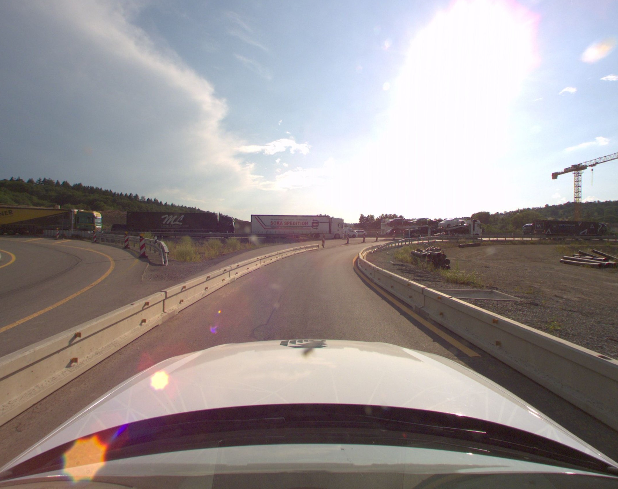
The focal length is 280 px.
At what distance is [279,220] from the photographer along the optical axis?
47.8m

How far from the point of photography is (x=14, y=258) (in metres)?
17.3

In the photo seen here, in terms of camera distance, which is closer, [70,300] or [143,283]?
[70,300]

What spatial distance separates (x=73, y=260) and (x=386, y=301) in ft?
59.2

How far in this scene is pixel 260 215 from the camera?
46930 millimetres

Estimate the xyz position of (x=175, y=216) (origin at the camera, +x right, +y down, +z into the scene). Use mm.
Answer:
(-21418, -4479, 43802)

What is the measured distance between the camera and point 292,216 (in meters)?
48.2

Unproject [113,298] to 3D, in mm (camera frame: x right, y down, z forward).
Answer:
(-4758, 1292, 6692)

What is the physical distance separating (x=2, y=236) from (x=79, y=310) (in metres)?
50.2

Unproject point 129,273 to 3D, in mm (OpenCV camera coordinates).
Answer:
(-7204, 1115, 11052)

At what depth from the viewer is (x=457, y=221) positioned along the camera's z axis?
5600 centimetres

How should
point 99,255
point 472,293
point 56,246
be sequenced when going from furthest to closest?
1. point 56,246
2. point 99,255
3. point 472,293

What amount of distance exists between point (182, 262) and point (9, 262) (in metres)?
9.87

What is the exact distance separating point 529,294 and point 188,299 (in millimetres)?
9390

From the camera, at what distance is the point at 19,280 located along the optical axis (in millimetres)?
9654

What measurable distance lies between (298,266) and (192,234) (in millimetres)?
33585

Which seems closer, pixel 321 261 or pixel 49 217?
pixel 321 261

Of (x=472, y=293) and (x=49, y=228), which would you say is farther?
(x=49, y=228)

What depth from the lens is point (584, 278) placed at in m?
12.8

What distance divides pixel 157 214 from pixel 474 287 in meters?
45.3

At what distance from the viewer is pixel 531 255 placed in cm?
3210

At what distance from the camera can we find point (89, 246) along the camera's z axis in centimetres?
2694

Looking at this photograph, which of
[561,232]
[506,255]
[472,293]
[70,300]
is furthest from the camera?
[561,232]
